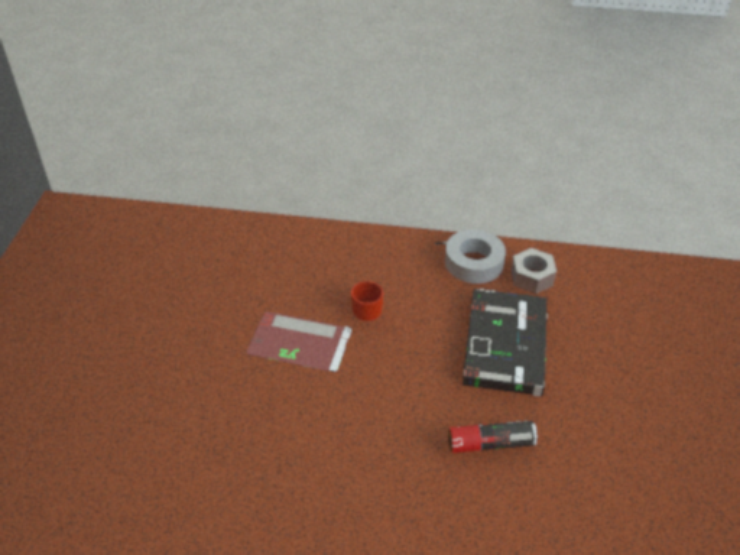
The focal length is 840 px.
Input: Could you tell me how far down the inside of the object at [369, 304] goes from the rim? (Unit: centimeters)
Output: 2.2
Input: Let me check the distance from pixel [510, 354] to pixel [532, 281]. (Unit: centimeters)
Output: 9.7
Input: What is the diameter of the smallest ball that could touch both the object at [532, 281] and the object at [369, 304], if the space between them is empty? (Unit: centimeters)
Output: 13.5
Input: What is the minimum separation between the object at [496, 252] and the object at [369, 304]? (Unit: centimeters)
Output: 8.3
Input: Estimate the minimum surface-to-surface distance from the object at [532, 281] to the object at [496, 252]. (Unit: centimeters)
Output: 0.9
